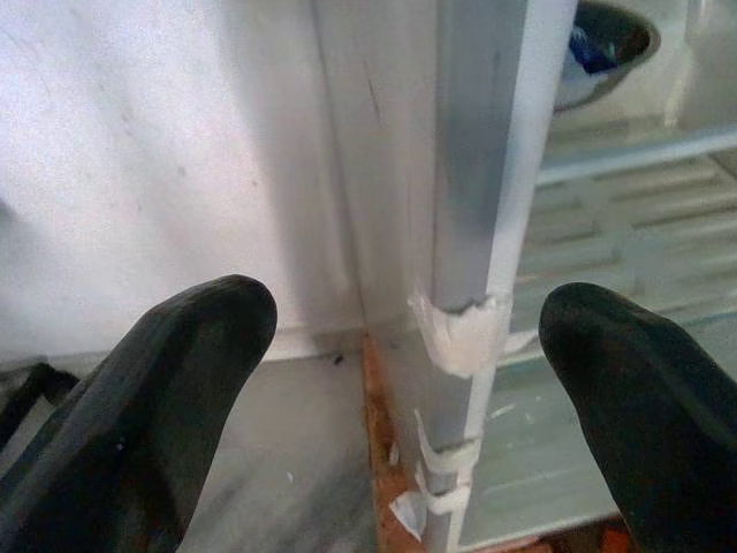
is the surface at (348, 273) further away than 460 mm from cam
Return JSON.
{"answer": true}
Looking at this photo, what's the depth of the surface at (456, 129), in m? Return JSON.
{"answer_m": 0.117}
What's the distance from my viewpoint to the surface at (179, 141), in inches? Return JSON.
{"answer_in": 22.8}
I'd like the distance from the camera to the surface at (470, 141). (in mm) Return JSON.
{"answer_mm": 120}
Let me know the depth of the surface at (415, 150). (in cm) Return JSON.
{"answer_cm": 14.1}
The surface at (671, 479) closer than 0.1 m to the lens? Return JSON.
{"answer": true}
